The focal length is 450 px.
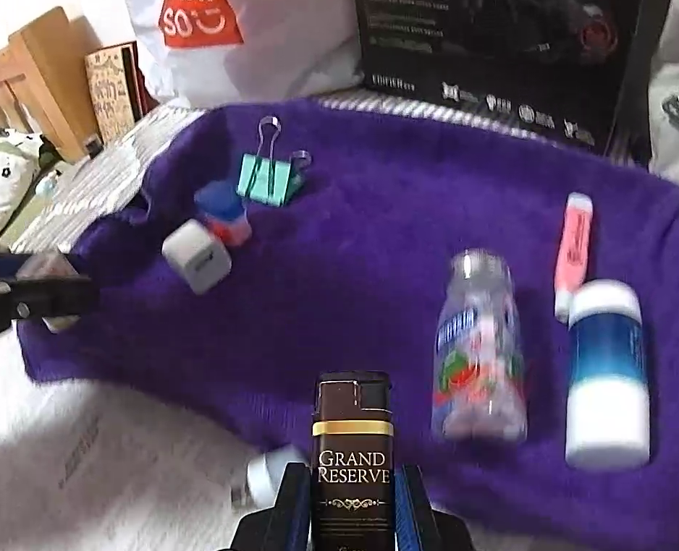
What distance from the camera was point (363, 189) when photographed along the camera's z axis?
0.284m

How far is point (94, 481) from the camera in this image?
186 millimetres

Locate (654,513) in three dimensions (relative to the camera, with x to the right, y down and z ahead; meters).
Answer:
(0.113, 0.078, 0.111)

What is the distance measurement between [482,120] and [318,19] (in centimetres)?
15.6

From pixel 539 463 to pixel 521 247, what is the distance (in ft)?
0.405

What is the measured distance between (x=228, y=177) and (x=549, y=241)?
221 mm

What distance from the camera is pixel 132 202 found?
269 mm

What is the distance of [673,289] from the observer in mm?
178

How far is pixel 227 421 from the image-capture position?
18.2 centimetres

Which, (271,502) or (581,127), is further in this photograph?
(581,127)

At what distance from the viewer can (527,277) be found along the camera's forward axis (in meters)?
0.222

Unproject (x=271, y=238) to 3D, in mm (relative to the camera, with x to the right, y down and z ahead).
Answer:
(-40, -23, 266)

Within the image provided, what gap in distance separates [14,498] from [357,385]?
219 mm

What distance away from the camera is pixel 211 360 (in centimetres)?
21.7

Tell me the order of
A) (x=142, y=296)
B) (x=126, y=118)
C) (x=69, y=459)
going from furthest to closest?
(x=126, y=118)
(x=142, y=296)
(x=69, y=459)

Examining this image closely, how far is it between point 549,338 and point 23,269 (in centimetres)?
25.8

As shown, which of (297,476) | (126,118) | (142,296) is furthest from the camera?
(126,118)

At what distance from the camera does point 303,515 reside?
95 mm

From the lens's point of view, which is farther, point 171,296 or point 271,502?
point 171,296

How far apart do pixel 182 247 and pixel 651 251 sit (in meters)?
0.264

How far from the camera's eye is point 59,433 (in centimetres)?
20.7

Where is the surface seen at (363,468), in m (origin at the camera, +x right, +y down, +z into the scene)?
(0.006, 0.052, 0.112)

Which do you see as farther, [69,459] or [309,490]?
[69,459]
